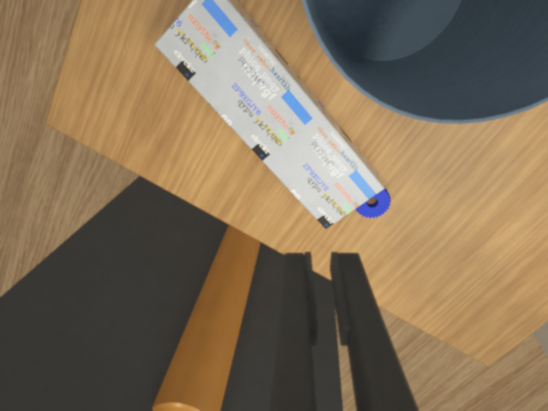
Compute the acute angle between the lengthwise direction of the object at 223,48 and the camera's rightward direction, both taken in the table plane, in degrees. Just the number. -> 48
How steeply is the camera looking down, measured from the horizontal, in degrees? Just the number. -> 64
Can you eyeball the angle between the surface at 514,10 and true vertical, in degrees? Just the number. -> 3
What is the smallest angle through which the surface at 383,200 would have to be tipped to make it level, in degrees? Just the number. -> 1
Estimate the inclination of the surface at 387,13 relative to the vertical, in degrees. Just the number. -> 90
